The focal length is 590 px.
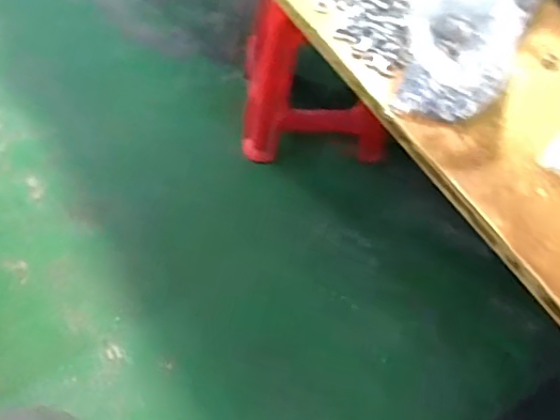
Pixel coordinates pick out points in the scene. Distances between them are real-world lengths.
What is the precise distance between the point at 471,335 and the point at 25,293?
104.3 centimetres

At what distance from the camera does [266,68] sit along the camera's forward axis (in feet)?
4.893

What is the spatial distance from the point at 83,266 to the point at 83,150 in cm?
38.2

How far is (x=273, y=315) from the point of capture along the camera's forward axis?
141.8 centimetres

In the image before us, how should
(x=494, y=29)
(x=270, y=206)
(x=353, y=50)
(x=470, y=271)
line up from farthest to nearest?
(x=270, y=206) → (x=470, y=271) → (x=353, y=50) → (x=494, y=29)

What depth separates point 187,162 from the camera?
1.687 metres

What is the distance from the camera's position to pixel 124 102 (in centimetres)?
180.6

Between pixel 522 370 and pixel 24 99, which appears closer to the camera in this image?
pixel 522 370

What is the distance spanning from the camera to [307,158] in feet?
5.374

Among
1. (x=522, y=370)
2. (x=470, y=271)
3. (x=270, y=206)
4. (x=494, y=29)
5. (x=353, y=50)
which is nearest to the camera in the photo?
(x=494, y=29)

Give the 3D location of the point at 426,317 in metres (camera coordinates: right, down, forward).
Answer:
(0.348, 0.255, 1.410)

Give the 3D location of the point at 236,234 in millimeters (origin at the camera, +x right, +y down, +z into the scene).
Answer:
(-112, 63, 1535)

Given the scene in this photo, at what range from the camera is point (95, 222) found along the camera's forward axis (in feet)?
4.999

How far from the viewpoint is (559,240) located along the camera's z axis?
2.288 feet

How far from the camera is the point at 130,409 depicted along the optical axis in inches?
50.10

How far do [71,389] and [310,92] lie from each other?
1.147 meters

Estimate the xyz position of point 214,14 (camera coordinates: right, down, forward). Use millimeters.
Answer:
(-220, -656, 1985)

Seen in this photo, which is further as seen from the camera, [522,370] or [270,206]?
[270,206]

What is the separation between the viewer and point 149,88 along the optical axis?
1841 mm

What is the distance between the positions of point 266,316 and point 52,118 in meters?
0.876

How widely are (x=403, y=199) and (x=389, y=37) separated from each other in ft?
2.483

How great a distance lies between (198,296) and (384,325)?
0.449m

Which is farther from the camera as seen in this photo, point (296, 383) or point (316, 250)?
point (316, 250)
